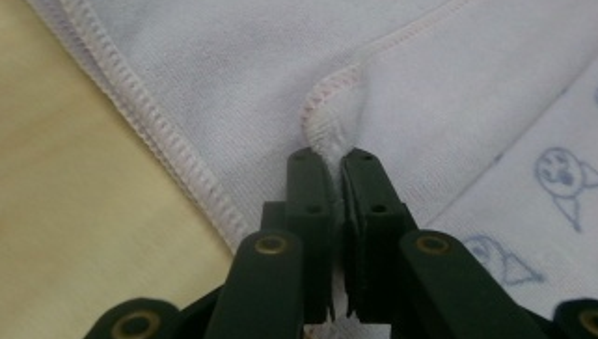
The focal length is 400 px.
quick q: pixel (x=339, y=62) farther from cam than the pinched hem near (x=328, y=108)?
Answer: Yes
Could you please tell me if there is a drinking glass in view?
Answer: No, there isn't one.
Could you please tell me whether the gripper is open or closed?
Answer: The gripper is nearly closed, with its jaws on either side of a fold of fabric.
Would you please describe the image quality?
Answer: The photo is somewhat soft and grainy, with muted lighting.
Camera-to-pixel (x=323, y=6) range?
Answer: 152 mm
